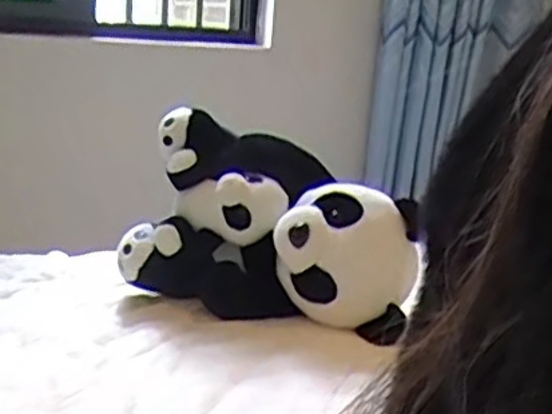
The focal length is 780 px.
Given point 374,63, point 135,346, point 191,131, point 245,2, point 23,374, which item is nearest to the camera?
point 23,374

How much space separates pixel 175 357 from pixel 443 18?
1725mm

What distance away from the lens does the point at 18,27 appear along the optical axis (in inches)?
83.20

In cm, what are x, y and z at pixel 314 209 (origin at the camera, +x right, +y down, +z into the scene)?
(5.8, 0.3, 116.6)

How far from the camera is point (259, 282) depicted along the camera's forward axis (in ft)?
3.990

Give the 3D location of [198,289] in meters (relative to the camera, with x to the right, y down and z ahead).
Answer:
(-0.121, 0.128, 1.208)

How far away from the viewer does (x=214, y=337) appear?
1.167 meters

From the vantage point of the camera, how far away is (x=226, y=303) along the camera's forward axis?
1.219m

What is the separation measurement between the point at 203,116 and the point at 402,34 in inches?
50.00

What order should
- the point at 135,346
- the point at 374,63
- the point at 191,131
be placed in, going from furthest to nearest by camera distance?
the point at 374,63, the point at 191,131, the point at 135,346

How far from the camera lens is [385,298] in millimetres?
1190

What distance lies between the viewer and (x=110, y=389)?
95.4 cm

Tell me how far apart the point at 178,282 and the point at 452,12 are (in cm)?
162.6

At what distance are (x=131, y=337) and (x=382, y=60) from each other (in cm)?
155.5

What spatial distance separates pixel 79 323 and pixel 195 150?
0.324m

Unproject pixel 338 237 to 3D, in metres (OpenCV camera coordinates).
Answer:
(0.093, 0.045, 1.154)

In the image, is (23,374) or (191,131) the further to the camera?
(191,131)

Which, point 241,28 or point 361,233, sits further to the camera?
point 241,28

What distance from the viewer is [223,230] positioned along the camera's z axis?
121.7 cm

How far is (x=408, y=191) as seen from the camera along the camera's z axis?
8.041 ft

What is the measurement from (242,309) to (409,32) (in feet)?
4.664

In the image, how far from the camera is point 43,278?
1.354 metres
